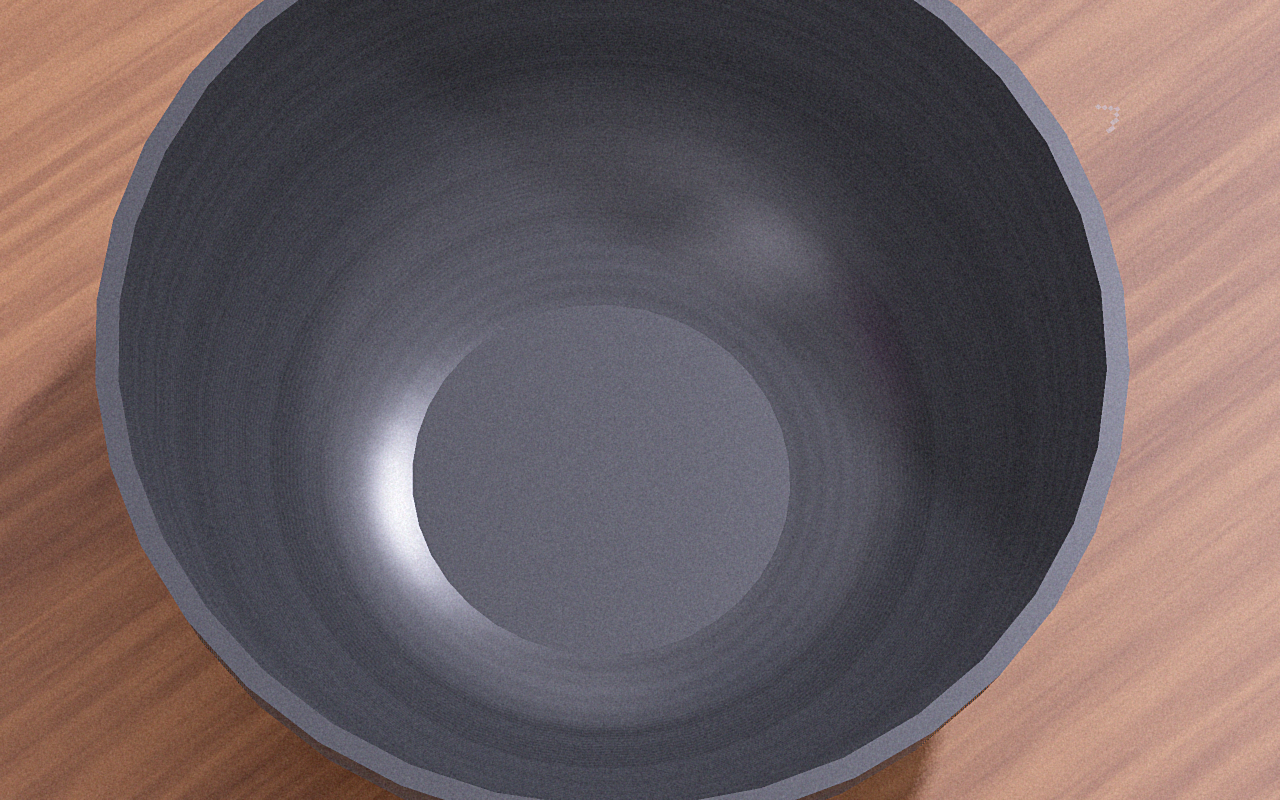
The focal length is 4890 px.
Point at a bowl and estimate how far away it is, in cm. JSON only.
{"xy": [611, 384], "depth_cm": 69.2}
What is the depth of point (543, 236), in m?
0.70
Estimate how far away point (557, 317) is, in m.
0.69
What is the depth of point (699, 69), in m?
0.69
